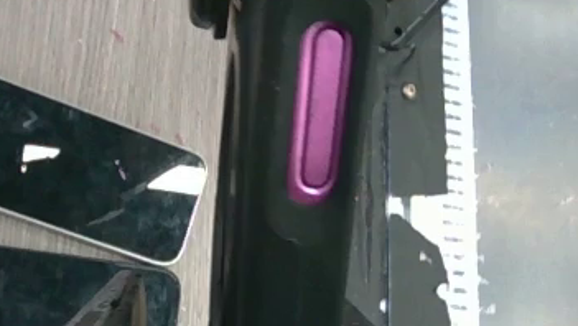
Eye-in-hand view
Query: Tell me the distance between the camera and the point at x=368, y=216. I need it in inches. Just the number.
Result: 18.1
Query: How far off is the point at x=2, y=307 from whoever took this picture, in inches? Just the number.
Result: 14.1
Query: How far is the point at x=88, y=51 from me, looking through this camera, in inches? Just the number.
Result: 16.5
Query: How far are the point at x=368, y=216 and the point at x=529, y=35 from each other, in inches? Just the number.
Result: 8.1
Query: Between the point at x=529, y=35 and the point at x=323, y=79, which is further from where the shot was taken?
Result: point at x=529, y=35
